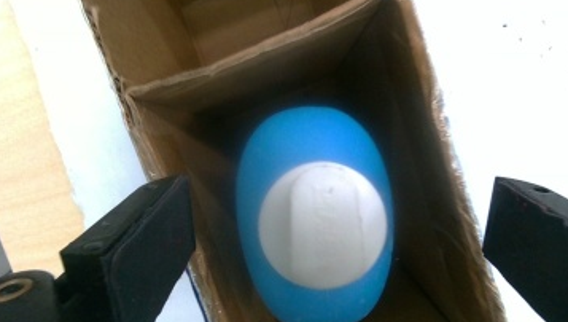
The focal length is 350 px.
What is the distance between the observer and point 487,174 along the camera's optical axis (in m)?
0.27

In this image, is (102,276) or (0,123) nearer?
(102,276)

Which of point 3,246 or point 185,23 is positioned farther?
point 3,246

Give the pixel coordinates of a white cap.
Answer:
(322,223)

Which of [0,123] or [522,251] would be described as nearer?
[522,251]

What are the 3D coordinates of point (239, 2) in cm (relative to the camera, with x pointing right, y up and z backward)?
(-3.4, 12.2, -27.0)

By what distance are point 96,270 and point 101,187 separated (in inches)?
10.02

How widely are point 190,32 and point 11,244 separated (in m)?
0.23

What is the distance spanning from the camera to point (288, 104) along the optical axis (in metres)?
0.27

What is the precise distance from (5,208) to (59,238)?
0.05 meters

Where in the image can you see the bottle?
[314, 311]

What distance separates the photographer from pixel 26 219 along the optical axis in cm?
29.8

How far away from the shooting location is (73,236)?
29.7 cm

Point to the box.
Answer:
(444, 215)

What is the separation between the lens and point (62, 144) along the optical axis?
0.29 meters

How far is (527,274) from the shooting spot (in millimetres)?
79

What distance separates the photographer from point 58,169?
294 millimetres

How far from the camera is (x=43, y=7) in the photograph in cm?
28.3

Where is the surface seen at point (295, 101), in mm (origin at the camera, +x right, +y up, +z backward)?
(9, 45, -265)

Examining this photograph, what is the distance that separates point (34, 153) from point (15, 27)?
0.10 meters
